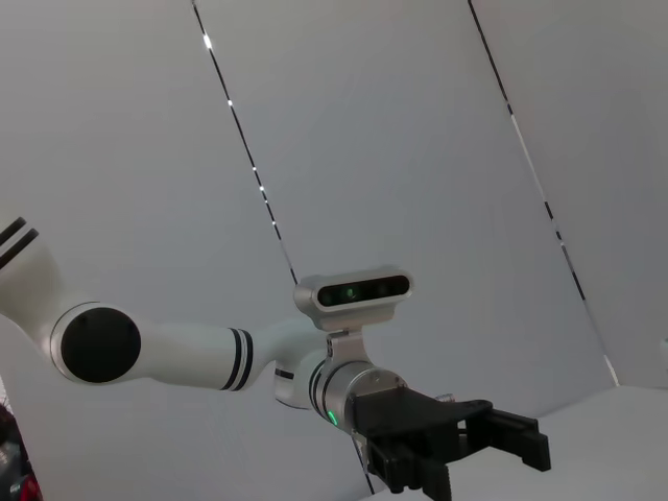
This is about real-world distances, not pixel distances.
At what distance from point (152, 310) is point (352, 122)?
1.292 feet

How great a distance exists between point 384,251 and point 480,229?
0.503 feet

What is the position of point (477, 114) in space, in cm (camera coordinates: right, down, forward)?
(20.9, -21.1, 97.2)

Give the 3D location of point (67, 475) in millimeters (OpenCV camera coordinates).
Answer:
(-358, 292, 835)

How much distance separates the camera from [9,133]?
86.2 cm

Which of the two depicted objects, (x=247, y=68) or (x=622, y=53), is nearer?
(x=622, y=53)

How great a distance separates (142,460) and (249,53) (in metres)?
0.588

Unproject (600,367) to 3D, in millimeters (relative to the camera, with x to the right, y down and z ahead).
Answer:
(394, 176, 968)

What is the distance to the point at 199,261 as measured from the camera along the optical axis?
0.888 metres

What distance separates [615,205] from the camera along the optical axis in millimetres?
840

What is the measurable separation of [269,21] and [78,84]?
283 mm

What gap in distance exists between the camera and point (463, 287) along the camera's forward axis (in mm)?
952

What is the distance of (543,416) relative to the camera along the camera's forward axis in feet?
3.111

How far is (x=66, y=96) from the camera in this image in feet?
2.879

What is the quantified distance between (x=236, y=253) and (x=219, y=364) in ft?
1.276

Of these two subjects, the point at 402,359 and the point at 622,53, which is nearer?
the point at 622,53

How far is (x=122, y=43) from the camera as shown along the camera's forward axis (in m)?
0.894

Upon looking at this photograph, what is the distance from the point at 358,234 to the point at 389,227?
4.9cm

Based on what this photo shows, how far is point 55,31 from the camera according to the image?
0.882m

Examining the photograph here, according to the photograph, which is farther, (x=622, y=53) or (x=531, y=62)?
(x=531, y=62)

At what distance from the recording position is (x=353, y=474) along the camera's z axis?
90.0 centimetres
